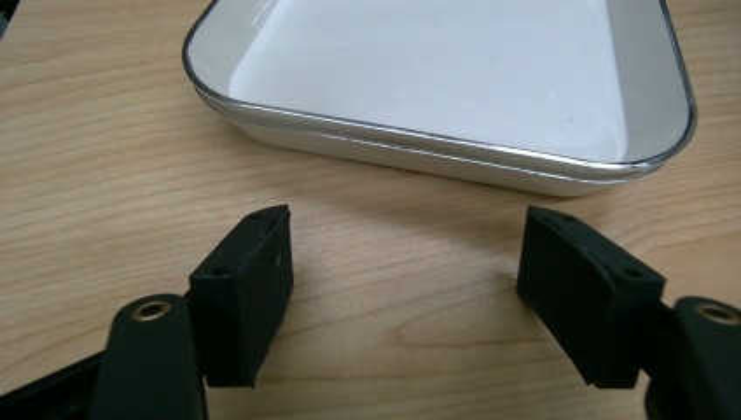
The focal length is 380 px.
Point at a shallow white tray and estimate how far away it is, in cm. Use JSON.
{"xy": [523, 93], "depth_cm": 14.4}
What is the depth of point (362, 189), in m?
0.13
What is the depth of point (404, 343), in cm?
10.5
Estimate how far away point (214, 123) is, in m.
0.14
